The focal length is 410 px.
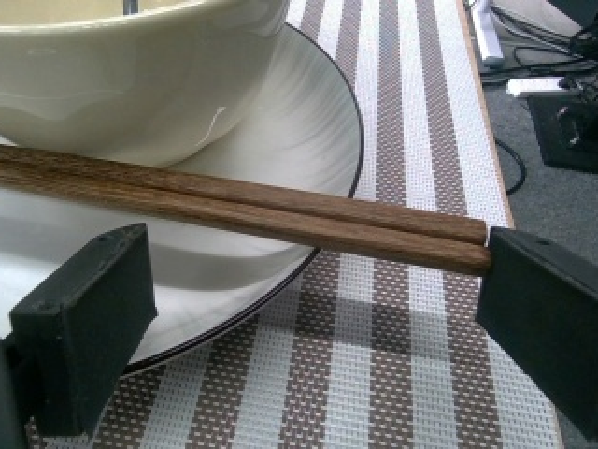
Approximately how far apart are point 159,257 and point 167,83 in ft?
0.18

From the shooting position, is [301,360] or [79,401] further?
[301,360]

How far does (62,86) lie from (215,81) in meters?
0.04

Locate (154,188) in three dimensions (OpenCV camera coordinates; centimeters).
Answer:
(-3.3, -0.8, 9.1)

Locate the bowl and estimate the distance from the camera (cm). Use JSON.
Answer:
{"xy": [71, 75], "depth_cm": 8.5}

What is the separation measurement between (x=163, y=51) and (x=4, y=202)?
90 millimetres

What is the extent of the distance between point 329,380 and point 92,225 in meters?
0.09

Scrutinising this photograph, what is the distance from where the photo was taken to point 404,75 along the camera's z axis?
0.21 m

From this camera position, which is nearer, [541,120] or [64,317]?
[64,317]

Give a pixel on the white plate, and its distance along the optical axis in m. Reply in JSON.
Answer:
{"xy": [301, 141], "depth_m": 0.153}

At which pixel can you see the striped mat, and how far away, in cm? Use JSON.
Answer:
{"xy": [389, 356], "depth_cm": 11.8}

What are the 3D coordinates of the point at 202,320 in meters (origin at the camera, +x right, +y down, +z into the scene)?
(-0.023, 0.023, 0.097)

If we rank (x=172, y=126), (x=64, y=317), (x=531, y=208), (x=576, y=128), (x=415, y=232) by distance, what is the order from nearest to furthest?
(x=64, y=317) → (x=415, y=232) → (x=172, y=126) → (x=531, y=208) → (x=576, y=128)

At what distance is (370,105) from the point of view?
0.19m

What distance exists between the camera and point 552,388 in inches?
2.90

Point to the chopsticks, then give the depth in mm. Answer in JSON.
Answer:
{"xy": [193, 201], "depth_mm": 89}

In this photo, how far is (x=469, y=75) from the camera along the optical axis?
0.21m

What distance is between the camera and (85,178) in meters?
0.10

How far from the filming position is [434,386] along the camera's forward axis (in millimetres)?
113

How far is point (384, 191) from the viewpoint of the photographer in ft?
0.52

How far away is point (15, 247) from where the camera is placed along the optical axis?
124mm
